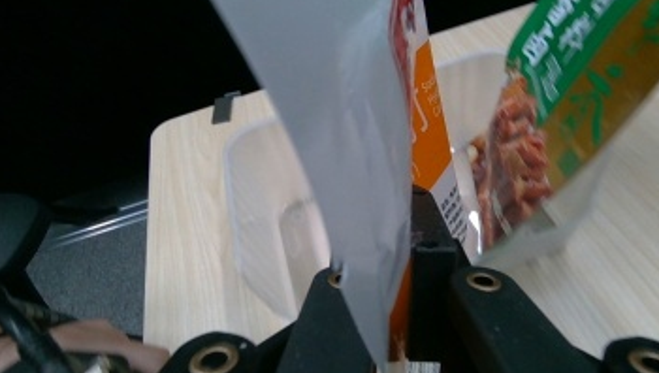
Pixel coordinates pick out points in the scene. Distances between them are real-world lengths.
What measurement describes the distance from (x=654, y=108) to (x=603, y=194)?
0.401 ft

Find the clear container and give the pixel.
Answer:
(262, 211)

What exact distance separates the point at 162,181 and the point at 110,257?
0.955m

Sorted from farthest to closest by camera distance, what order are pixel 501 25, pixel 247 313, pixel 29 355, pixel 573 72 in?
1. pixel 501 25
2. pixel 247 313
3. pixel 573 72
4. pixel 29 355

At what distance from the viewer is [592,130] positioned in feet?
0.638

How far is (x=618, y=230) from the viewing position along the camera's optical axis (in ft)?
0.975

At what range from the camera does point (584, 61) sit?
0.674 feet

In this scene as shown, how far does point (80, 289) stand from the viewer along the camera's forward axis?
1.181 meters

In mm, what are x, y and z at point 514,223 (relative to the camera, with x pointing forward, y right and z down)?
(250, 116, 23)

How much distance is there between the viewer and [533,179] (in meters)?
0.240

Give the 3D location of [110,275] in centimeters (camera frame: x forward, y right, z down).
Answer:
(119.0, -62.0, 25.4)

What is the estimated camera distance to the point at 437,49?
1.579 feet

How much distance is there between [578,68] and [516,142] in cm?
6.4

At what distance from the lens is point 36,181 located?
3.598 feet

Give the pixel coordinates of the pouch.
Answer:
(347,117)

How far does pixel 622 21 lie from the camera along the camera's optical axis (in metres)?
0.177

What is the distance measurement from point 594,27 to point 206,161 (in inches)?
14.19

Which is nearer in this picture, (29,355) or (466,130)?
(29,355)

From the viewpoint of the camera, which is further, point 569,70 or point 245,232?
point 245,232
